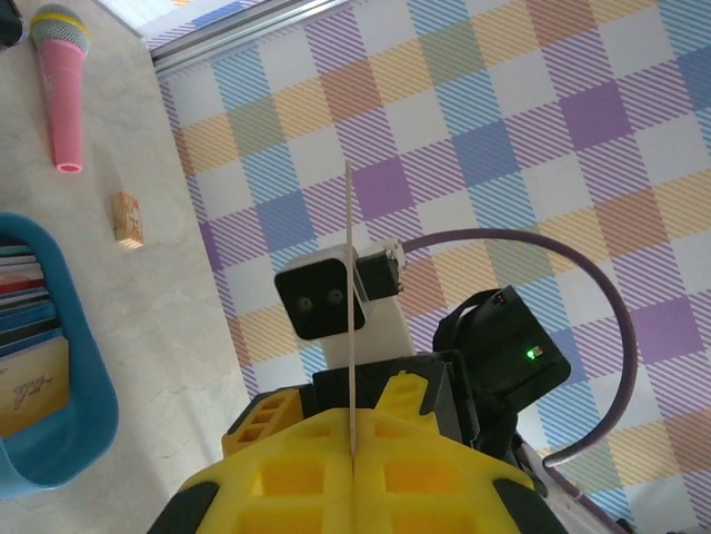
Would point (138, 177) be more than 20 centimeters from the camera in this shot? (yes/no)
yes

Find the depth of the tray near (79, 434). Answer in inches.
13.4

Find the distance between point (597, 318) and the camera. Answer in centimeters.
69.1

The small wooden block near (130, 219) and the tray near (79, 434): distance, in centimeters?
24.6

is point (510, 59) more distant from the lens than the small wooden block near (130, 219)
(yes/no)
yes

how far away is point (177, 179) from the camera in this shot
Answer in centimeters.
67.1

